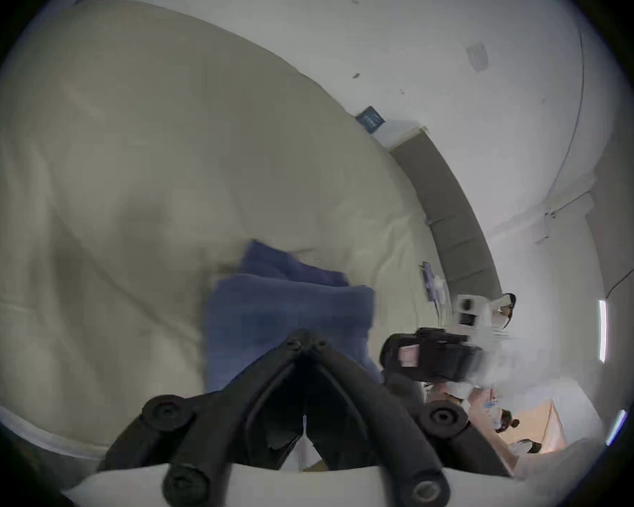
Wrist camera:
Question: Work out how far the spot at pixel <152, 319> is from the camera's viewpoint. Roughly is fine.
Answer: Approximately 112 mm

Question: does the spot at pixel <158, 325> sit further than 50 mm away from the lens
Answer: Yes

Question: How far away from the viewer does the spot at pixel <413, 174> sit? Roughly is fine.
Answer: Approximately 1077 mm

Question: Estimate how far from the lens the spot at pixel <289, 102> is. Roughly is fine.
Answer: Approximately 404 mm

Question: Estimate the camera's range to the spot at pixel <212, 126>. Roughly is fine.
Answer: Approximately 205 mm

Question: camera to the spot at pixel <275, 221> distance pls
Roughly is fine.
Answer: Approximately 241 mm

Question: Say whether the spot at pixel <474, 250> is located less than 2000 mm from the camera that shot this.
Answer: Yes

